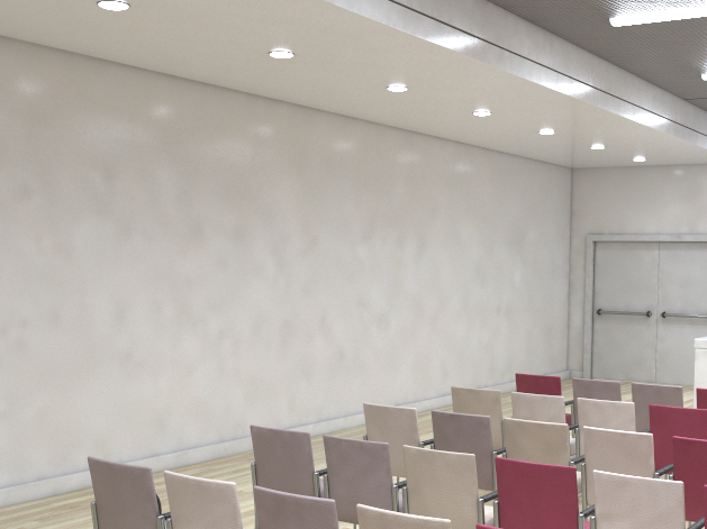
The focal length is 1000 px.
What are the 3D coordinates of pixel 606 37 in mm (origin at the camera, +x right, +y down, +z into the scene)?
(2339, -2098, 9180)

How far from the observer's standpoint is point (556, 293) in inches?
634

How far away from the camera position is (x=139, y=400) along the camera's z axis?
876cm

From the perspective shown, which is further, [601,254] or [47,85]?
[601,254]

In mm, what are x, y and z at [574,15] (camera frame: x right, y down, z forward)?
(1869, -2103, 8400)

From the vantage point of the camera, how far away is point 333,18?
6717 mm

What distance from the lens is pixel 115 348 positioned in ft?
28.0

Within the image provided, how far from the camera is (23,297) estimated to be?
7786 mm

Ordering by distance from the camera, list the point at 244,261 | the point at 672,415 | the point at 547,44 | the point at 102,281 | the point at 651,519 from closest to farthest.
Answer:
the point at 651,519 → the point at 672,415 → the point at 102,281 → the point at 547,44 → the point at 244,261

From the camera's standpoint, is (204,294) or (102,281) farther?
(204,294)

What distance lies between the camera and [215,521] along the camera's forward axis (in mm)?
4551

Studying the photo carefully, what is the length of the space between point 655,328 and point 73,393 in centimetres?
1035

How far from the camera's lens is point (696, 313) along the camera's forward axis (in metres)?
15.3

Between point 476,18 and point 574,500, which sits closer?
point 574,500

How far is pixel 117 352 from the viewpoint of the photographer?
8551 mm

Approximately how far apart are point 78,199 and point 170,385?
191cm

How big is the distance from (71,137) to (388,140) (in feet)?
15.2

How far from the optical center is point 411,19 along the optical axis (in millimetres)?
7113

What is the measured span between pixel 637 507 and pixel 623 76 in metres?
6.94

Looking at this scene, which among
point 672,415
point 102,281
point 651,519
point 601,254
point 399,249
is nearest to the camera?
point 651,519

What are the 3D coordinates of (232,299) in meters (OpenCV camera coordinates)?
(-1.17, 0.34, 9.71)

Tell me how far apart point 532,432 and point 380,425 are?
117cm

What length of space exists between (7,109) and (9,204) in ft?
2.33
